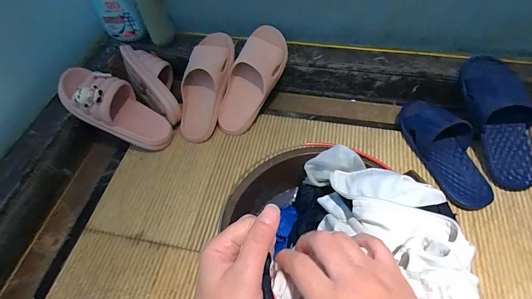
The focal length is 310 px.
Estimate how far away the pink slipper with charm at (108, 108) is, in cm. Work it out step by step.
Edges: (59, 78), (173, 132)
True size across the line of sight ≈ 26.8 cm
Apparent size = √((173 − 59)² + (132 − 78)²) = 126 px
Depth = focal length × true size ÷ apparent size = 310 × 26.8 ÷ 126 = 65.9 cm
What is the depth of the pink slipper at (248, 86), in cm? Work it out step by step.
Edges: (279, 31), (222, 130)
True size across the line of sight ≈ 26.2 cm
Apparent size = √((279 − 222)² + (130 − 31)²) = 114 px
Depth = focal length × true size ÷ apparent size = 310 × 26.2 ÷ 114 = 71.2 cm
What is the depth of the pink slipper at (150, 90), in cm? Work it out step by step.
Edges: (120, 45), (175, 124)
True size across the line of sight ≈ 23.1 cm
Apparent size = √((175 − 120)² + (124 − 45)²) = 96 px
Depth = focal length × true size ÷ apparent size = 310 × 23.1 ÷ 96 = 74.6 cm
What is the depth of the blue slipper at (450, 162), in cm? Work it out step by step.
Edges: (414, 100), (489, 204)
True size across the line of sight ≈ 26.3 cm
Apparent size = √((489 − 414)² + (204 − 100)²) = 128 px
Depth = focal length × true size ÷ apparent size = 310 × 26.3 ÷ 128 = 63.7 cm
